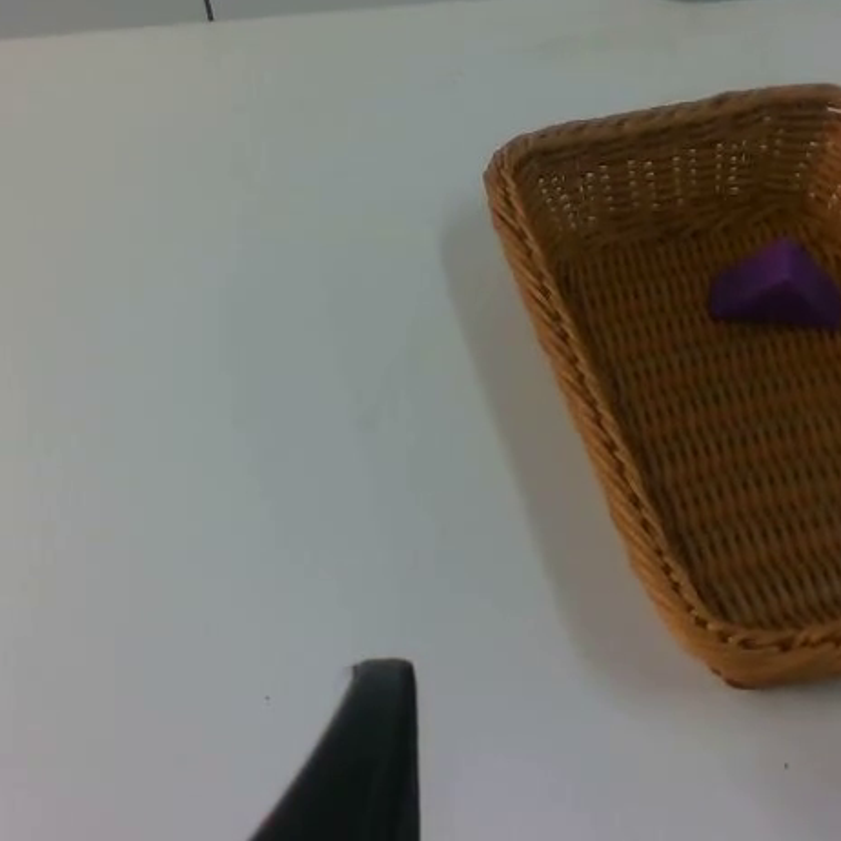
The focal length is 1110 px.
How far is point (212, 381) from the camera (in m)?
0.544
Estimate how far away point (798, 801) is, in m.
0.399
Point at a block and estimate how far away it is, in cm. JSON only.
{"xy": [776, 286], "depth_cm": 51.5}
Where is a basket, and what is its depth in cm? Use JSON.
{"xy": [579, 386], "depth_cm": 44.9}
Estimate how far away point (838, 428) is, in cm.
49.2
